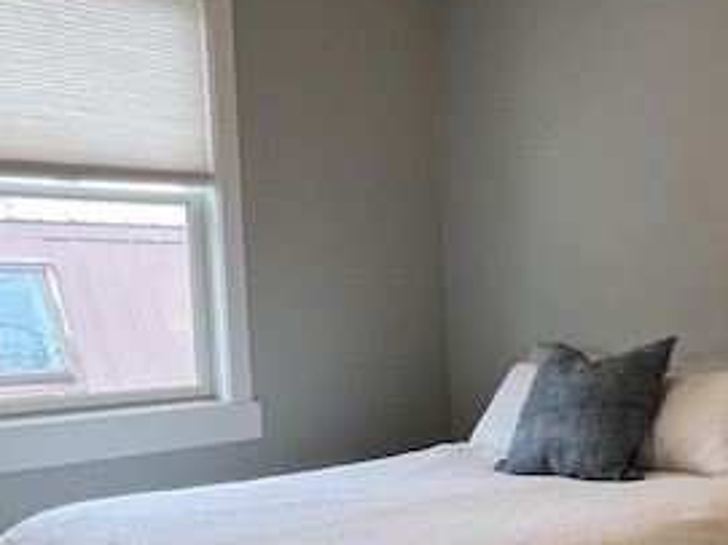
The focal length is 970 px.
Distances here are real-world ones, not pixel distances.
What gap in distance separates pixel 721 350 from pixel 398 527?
1.53 meters

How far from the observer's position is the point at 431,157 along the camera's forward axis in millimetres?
4308

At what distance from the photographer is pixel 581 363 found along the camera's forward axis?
3.06m

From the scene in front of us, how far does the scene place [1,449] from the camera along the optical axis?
125 inches

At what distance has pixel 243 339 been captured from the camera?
369 centimetres

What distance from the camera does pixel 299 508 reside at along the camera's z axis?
253 centimetres

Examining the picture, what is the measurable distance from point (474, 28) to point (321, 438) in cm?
183

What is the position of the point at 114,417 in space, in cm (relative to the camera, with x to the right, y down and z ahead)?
(-83, 50, 342)

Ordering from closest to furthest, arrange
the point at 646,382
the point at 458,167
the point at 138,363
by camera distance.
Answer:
the point at 646,382 < the point at 138,363 < the point at 458,167

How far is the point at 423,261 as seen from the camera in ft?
13.9

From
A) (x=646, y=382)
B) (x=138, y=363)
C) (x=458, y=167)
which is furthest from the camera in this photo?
(x=458, y=167)

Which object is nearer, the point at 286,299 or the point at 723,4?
the point at 723,4

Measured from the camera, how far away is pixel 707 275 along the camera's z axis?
326 cm

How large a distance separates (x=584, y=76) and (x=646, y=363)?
4.23 ft

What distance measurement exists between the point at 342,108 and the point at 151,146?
0.81 metres

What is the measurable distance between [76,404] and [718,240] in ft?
7.42

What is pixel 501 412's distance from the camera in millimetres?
3371

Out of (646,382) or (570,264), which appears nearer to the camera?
(646,382)

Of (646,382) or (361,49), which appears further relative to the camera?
(361,49)

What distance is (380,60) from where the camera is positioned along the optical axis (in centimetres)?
415

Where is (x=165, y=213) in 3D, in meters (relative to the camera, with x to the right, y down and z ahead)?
(-0.70, -0.20, 3.68)

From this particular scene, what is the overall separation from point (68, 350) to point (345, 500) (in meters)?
1.32

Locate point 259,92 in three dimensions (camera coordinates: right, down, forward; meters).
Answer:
(-0.37, -0.67, 3.81)
